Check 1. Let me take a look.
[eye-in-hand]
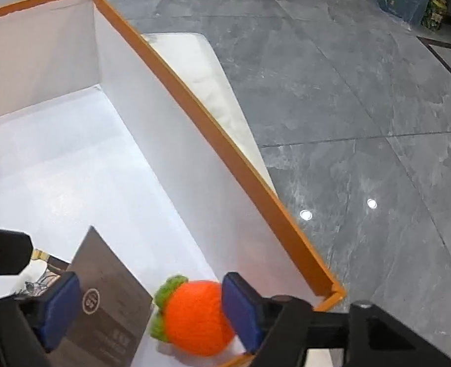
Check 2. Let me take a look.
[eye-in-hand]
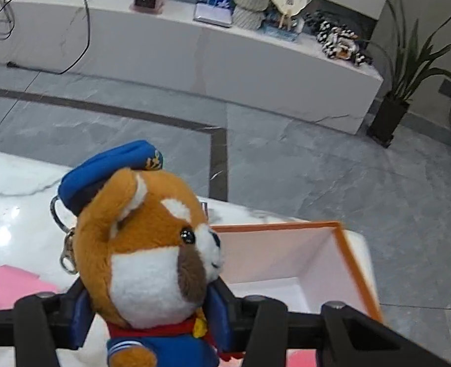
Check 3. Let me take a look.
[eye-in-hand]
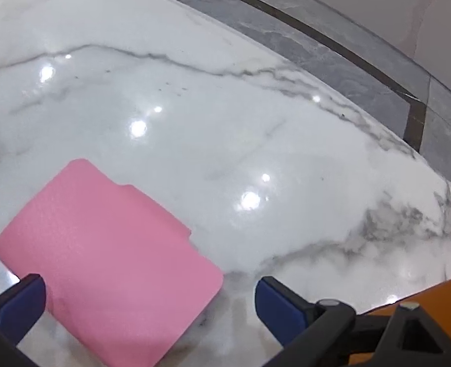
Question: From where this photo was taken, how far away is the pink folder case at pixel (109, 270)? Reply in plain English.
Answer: The pink folder case at pixel (109, 270) sits 16.3 centimeters from the camera.

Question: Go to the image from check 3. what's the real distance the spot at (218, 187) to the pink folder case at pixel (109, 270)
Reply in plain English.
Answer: The pink folder case at pixel (109, 270) lies at a distance from the spot at (218, 187) of about 8.7 centimeters.

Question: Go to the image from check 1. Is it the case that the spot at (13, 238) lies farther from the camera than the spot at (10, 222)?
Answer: Nope.

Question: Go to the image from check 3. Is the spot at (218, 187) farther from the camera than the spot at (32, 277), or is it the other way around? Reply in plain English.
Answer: Of the spot at (218, 187) and the spot at (32, 277), the camera is farther from the spot at (218, 187).

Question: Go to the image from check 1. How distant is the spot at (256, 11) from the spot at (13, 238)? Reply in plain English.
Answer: From the spot at (13, 238) to the spot at (256, 11) it is 145.1 centimeters.

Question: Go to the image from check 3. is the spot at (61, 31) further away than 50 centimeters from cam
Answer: Nope.

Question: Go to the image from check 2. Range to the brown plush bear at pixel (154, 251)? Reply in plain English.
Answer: The brown plush bear at pixel (154, 251) is at a depth of 11.0 centimeters.

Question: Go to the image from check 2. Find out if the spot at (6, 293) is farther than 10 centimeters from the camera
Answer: Yep.

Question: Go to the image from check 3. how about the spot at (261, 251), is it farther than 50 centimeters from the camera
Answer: Nope.

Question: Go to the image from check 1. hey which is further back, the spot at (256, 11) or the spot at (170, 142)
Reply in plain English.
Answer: Between the spot at (256, 11) and the spot at (170, 142), the one lying at greater depth is the spot at (256, 11).

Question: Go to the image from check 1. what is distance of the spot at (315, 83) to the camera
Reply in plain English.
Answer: Along the camera's viewing axis, the spot at (315, 83) is 113.7 centimeters out.

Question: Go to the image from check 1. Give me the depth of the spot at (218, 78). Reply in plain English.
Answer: The spot at (218, 78) lies at roughly 39.9 centimeters from the camera.

